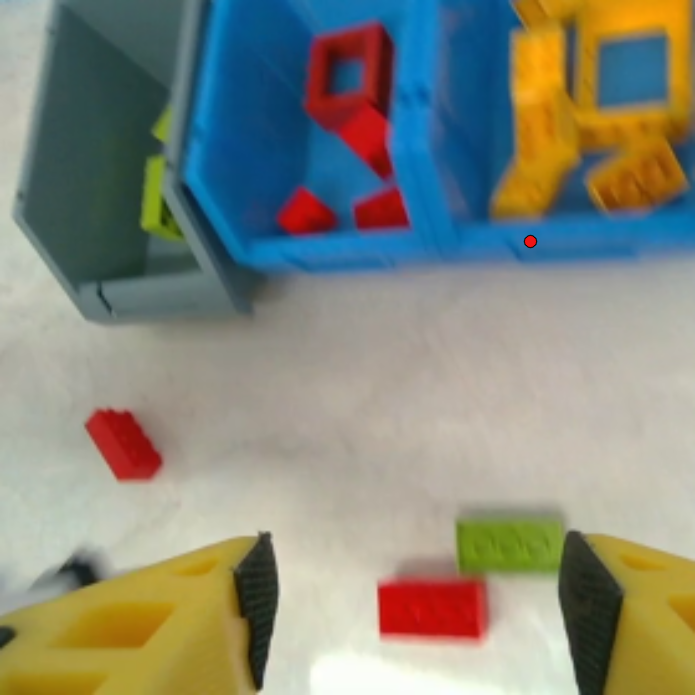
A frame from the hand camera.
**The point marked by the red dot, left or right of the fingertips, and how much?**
About 66 millimetres right, I think.

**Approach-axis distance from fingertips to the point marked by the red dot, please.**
About 246 millimetres.

